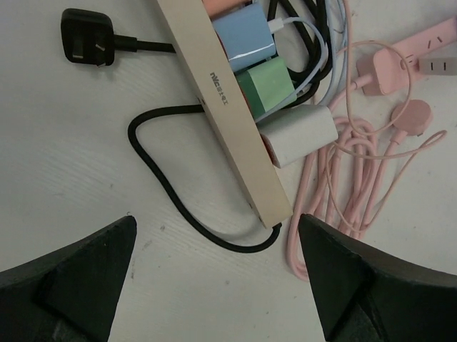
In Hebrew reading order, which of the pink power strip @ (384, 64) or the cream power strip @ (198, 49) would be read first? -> the pink power strip
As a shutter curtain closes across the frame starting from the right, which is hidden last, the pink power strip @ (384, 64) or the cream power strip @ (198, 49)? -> the cream power strip
